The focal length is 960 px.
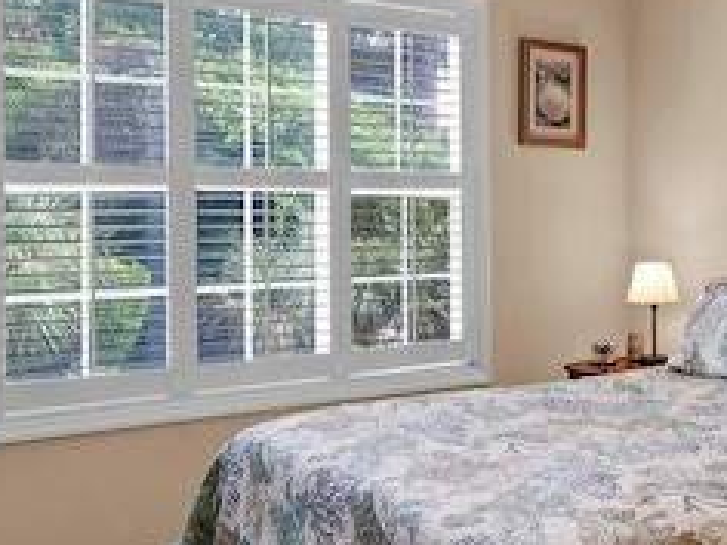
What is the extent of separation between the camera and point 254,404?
3918 millimetres

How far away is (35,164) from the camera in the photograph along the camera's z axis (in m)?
3.52

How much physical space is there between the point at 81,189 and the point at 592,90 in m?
2.40

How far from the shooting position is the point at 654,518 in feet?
6.04

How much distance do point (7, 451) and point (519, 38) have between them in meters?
2.66

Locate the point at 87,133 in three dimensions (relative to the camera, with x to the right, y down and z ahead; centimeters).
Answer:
(-93, -49, 361)

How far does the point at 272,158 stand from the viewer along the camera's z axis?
391 centimetres

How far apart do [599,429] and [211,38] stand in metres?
2.14

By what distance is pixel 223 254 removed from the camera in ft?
12.7

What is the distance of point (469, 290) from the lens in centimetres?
438

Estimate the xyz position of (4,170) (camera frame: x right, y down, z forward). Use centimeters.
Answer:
(-115, -35, 348)

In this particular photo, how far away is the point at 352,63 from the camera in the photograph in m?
4.07

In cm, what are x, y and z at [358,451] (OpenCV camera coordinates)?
(0, 45, 251)

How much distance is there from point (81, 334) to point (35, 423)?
328 mm

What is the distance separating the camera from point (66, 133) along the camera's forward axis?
3.58 m

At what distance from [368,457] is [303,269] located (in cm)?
167

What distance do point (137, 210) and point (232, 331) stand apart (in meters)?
0.58

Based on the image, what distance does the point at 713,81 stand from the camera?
4.20 metres
